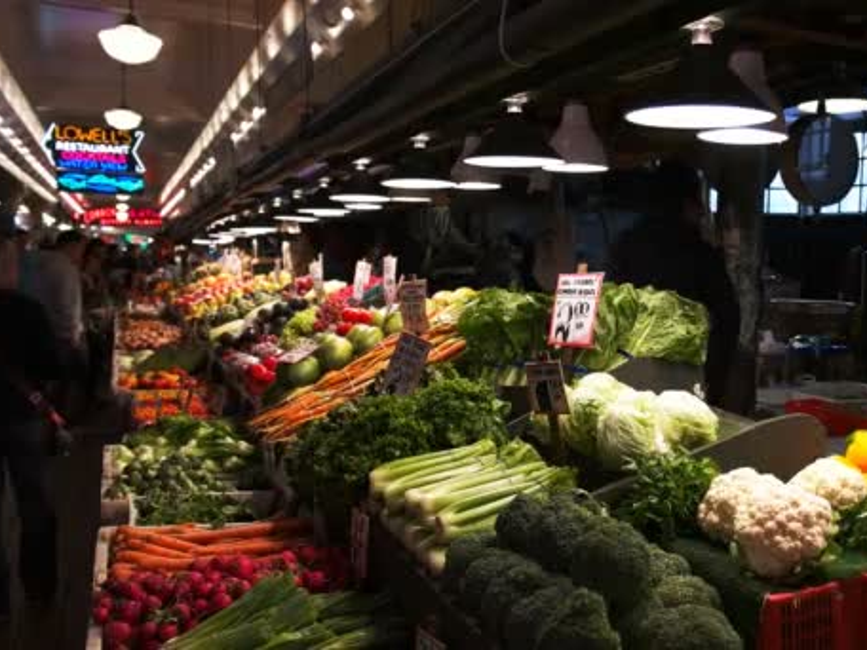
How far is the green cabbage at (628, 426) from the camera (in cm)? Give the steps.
Endpoints: (622, 392), (622, 468)
True size ≈ 23.8 cm
Size in the image = 468 − 392 = 76 px
Focal length ≈ 930 px
Distance = focal length × true size ÷ size in the image = 930 × 23.8 ÷ 76 = 291.2 cm
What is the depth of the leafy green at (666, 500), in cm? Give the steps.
Endpoints: (680, 451), (650, 537)
True size ≈ 24.3 cm
Size in the image = √((680 − 650)² + (537 − 451)²) = 91 px
Distance = focal length × true size ÷ size in the image = 930 × 24.3 ÷ 91 = 248.3 cm
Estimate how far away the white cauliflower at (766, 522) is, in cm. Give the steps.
Endpoints: (705, 492), (824, 551)
True size ≈ 29.6 cm
Size in the image = √((824 − 705)² + (551 − 492)²) = 133 px
Distance = focal length × true size ÷ size in the image = 930 × 29.6 ÷ 133 = 207.0 cm
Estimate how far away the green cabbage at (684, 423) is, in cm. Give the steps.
Endpoints: (663, 417), (718, 417)
True size ≈ 17.6 cm
Size in the image = 718 − 663 = 55 px
Distance = focal length × true size ÷ size in the image = 930 × 17.6 ÷ 55 = 297.6 cm
